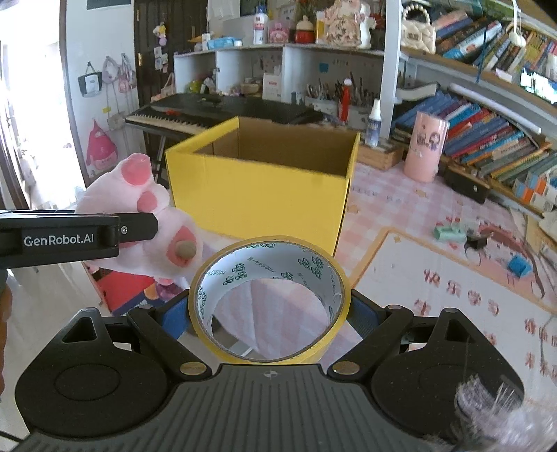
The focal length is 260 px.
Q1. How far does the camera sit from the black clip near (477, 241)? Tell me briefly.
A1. The depth of the black clip near (477, 241) is 13.5 inches.

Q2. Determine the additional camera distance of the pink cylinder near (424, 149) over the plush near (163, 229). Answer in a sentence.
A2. Compared with the plush near (163, 229), the pink cylinder near (424, 149) is farther from the lens by 12.7 inches.

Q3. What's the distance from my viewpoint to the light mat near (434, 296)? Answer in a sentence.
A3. The range from the camera to the light mat near (434, 296) is 10.7 inches.

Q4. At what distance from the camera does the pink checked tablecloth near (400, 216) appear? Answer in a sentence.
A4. From the viewpoint of this photo, the pink checked tablecloth near (400, 216) is 16.4 inches away.

